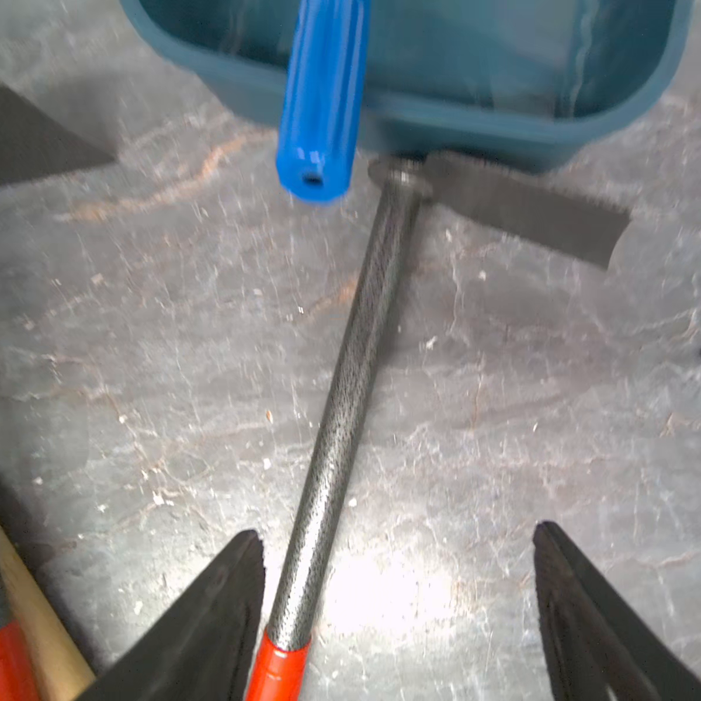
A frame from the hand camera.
Treating the image as a 2D array with row 0 at the bottom, is the blue grip at (323, 90) in a lower-numbered row than the red grip at (278, 675)? no
If a gradient fades the image to black at its top edge, which of the blue grip at (323, 90) or the red grip at (278, 675) would be dimmed more? the blue grip
